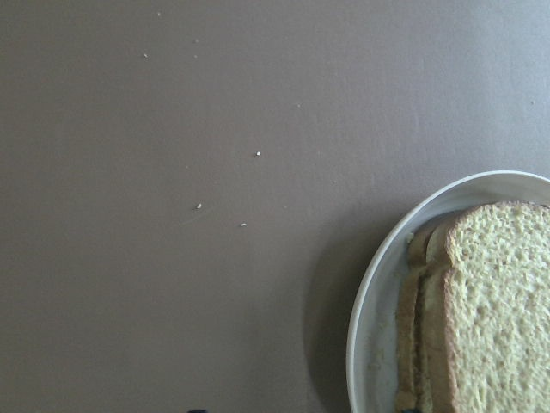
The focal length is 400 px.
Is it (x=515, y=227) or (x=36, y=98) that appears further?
(x=515, y=227)

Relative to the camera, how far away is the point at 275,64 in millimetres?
196

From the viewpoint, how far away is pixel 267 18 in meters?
0.196

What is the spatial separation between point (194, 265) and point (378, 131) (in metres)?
0.117

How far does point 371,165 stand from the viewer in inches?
8.25

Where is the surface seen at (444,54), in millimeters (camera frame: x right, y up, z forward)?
(95, 86, 223)

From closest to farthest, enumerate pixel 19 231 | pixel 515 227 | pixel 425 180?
1. pixel 19 231
2. pixel 515 227
3. pixel 425 180

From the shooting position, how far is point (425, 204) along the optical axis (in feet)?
0.642

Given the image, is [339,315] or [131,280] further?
[339,315]

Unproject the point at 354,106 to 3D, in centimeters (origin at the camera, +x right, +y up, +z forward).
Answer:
(4.1, 5.3, 20.7)

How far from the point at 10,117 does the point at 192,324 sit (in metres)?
0.117

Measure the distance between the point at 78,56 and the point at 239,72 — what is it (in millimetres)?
70

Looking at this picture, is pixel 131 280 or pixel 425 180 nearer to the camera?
pixel 131 280

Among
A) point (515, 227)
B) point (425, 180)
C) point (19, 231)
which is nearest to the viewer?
point (19, 231)

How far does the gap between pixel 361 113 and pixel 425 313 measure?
10.4 centimetres

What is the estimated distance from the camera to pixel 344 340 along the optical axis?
0.204 metres

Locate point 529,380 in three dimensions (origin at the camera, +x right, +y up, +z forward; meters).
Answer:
(0.117, -0.079, 0.182)

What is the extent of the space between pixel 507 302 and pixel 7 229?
0.221 metres

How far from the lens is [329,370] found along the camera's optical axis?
0.661ft

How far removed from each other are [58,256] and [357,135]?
0.496 ft

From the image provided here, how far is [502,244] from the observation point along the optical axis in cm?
18.8

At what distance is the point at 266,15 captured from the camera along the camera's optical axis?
0.196 m

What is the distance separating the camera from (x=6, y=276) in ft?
0.536
